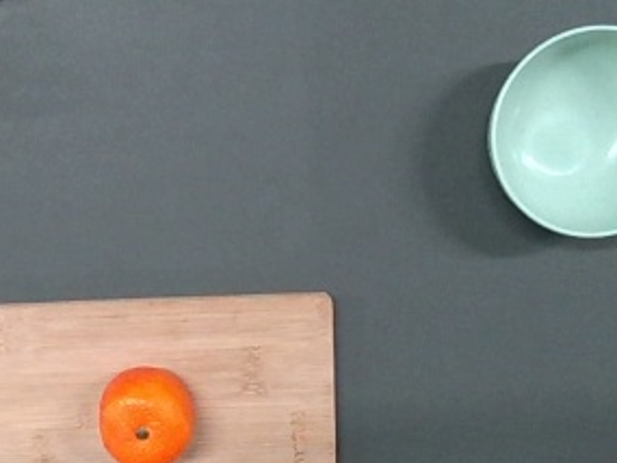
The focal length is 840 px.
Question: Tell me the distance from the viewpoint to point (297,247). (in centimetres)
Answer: 61.1 centimetres.

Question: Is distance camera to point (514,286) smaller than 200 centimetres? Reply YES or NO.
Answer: YES.

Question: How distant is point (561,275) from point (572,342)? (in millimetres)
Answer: 50 millimetres.

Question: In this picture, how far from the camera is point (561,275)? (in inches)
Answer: 25.0 inches.

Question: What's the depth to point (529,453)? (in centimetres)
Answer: 64.0 centimetres.

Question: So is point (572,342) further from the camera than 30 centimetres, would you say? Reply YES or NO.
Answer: YES.

